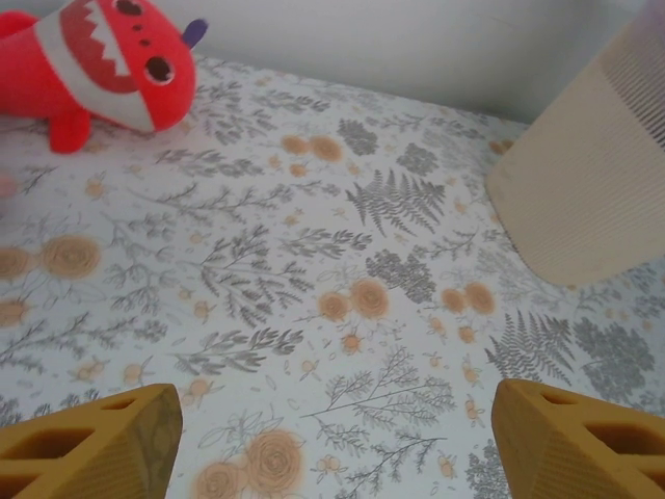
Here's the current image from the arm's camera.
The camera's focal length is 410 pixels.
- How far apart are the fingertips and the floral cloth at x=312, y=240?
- about 32.6 centimeters
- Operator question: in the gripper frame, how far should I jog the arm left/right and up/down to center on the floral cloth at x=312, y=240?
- 2.1 centimeters left; 9.8 centimeters down
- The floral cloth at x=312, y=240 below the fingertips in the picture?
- no
